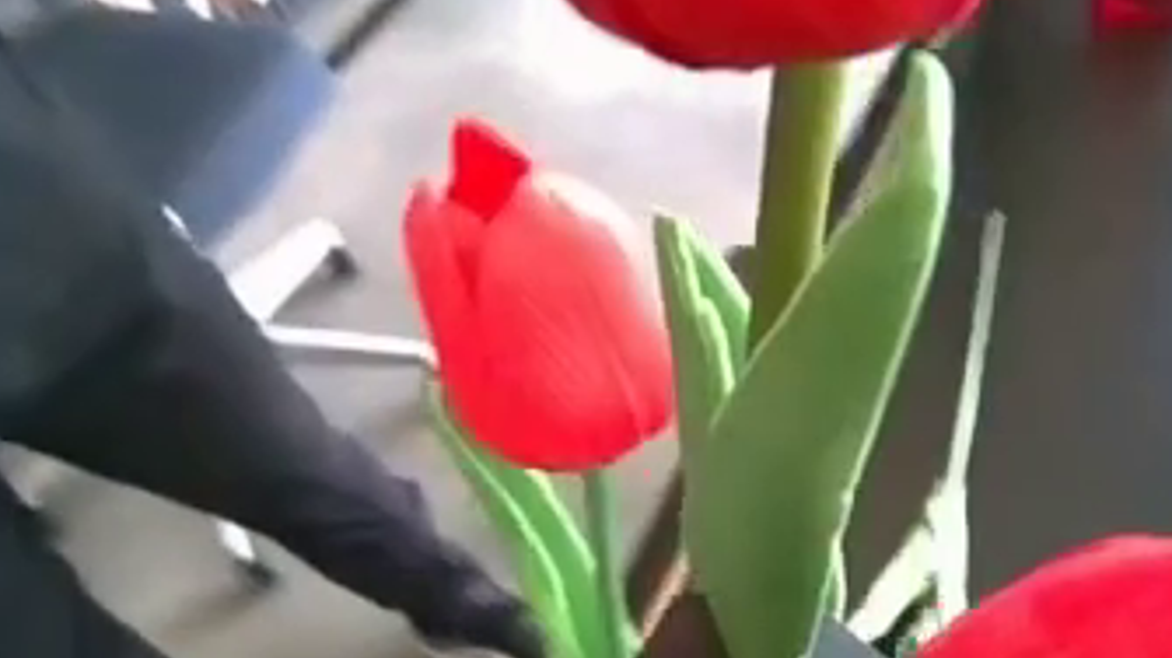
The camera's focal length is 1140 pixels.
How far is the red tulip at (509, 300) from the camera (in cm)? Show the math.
Physical size ≈ 2.7 cm
Edges: (428, 323), (634, 266)
Size in the image = sqrt((634 - 428)^2 + (323 - 266)^2) = 214 px
Distance from the camera = focal length * physical size / size in the image = 1140 * 2.7 / 214 = 14.4 cm
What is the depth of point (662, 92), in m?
2.22
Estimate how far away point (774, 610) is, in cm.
9.4
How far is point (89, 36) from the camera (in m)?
1.53
